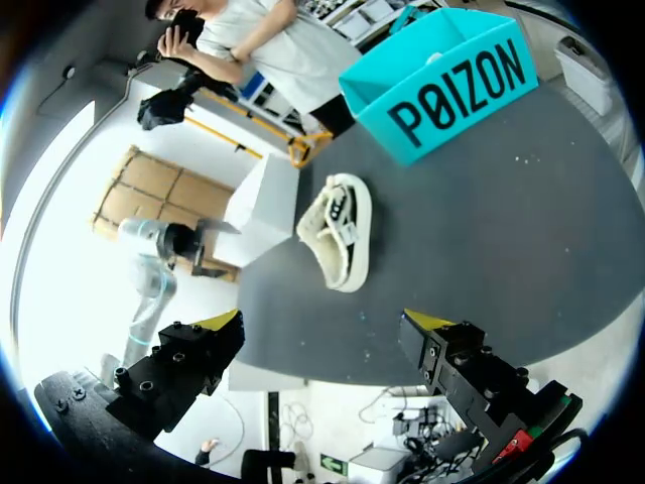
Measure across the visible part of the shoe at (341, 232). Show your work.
True size ≈ 14.1 cm
Edge pixels: (296, 230), (369, 234)
Apparent size = √((369 − 296)² + (234 − 230)²) = 73 px
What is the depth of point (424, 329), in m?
0.082
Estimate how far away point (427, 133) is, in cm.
31.9
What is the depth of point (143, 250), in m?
0.390
